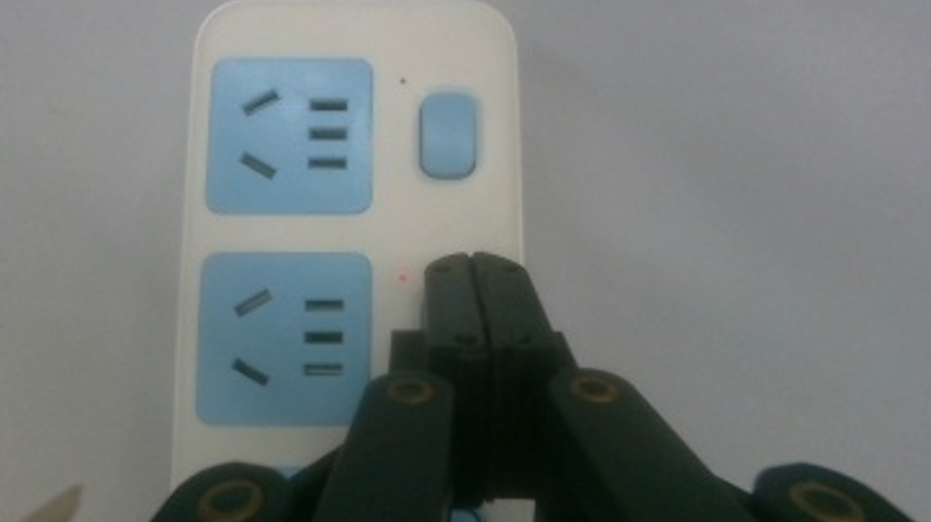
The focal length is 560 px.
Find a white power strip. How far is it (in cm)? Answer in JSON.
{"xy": [356, 135], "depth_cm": 11.7}
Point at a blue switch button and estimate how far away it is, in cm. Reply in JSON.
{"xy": [451, 114], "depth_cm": 11.6}
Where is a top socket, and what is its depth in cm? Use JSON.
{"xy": [291, 104], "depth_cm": 11.7}
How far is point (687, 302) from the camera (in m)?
0.145
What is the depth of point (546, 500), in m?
0.074
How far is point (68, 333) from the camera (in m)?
0.139
